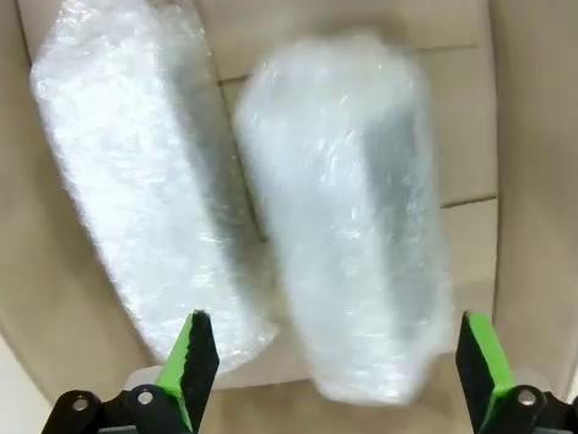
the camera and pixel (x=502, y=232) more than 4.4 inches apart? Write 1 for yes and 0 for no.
1
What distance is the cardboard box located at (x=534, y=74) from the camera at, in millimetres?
approx. 169 millimetres
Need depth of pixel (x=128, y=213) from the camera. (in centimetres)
approx. 16.1 centimetres
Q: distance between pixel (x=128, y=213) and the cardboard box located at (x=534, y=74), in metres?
approx. 0.179 metres
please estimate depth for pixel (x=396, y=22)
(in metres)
approx. 0.201 metres
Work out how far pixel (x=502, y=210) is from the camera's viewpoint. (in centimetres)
approx. 24.3 centimetres
